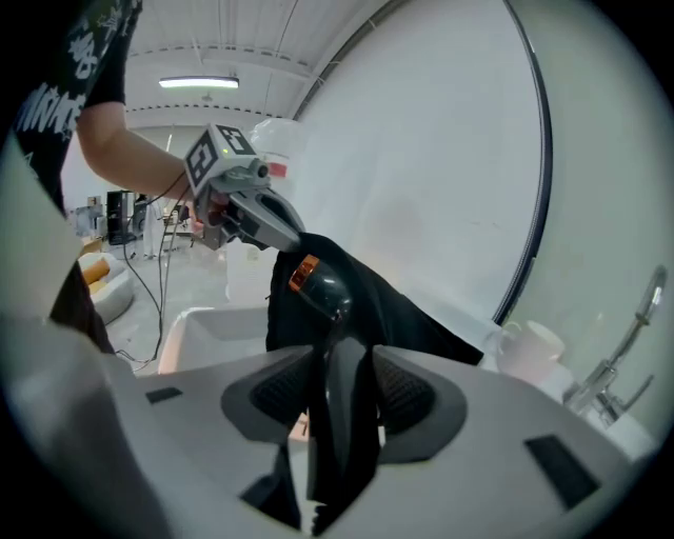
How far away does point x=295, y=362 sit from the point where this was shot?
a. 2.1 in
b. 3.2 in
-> b.
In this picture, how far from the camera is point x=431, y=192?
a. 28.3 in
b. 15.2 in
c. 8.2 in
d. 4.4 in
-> b.
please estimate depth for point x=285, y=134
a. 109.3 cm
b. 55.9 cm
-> b.
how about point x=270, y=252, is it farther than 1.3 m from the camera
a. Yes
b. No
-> b.
